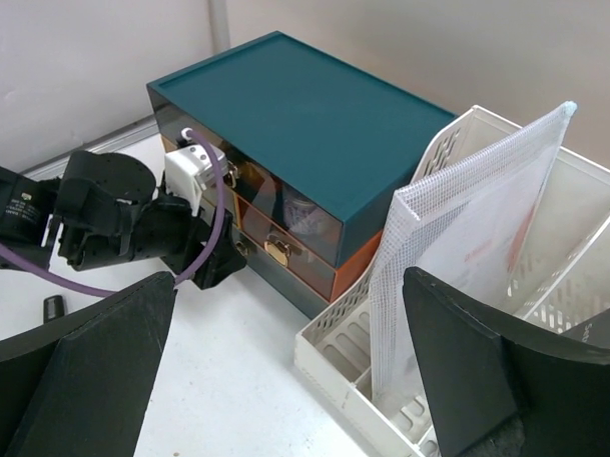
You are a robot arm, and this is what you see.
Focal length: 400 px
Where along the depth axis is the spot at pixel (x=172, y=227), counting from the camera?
418 millimetres.

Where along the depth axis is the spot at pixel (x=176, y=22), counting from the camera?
850 millimetres.

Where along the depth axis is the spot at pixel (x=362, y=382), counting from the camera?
422 millimetres.

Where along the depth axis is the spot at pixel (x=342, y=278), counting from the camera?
441 millimetres.

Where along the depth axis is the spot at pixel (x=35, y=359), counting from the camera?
72 millimetres.

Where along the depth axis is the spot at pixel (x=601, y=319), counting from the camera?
355 millimetres.

